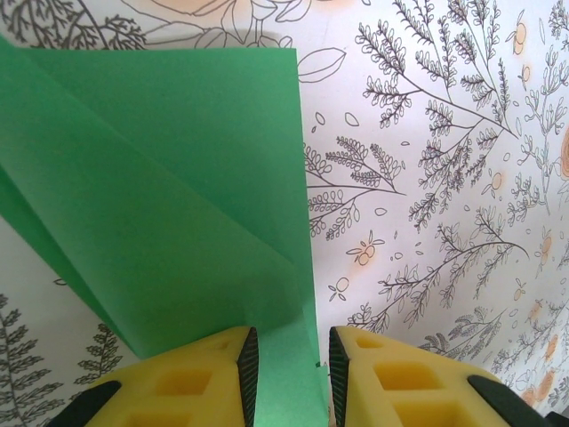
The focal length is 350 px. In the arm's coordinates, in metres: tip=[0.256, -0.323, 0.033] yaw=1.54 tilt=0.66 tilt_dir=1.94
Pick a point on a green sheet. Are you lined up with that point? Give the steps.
Green sheet: pixel (153, 175)
Going straight down, the gripper lands at: (270, 322)
Error right in the picture ≈ -0.028 m
Error up in the picture ≈ 0.045 m
Picture right, in the arm's axes = (cos(yaw), sin(yaw)) = (cos(1.54), sin(1.54)) = (0.031, 1.000)
Picture up, in the arm's axes = (-sin(yaw), cos(yaw)) = (-1.000, 0.031)
Move = error right · picture right + error up · picture up = -0.028 · (0.031, 1.000) + 0.045 · (-1.000, 0.031) = (-0.046, -0.027) m
New position = tip + move = (0.256, -0.323) + (-0.046, -0.027) = (0.210, -0.350) m
Length of the move = √((-0.046)² + (-0.027)²) = 0.053 m
Lined up (within 0.02 m)? 0.053 ≥ 0.02, so no
